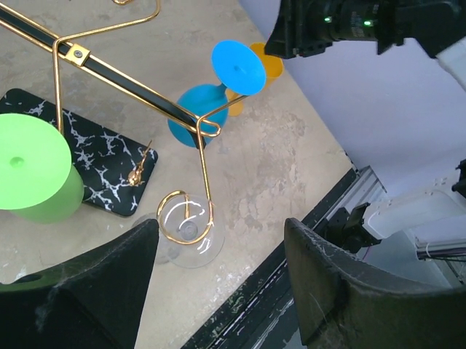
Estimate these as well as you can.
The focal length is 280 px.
In the photo, the disc near [34, 150] is found to the left of the gripper.
Ignoring sideways offset, the disc near [34, 150] is ahead of the fingertips along the tool axis by 8.4 cm.
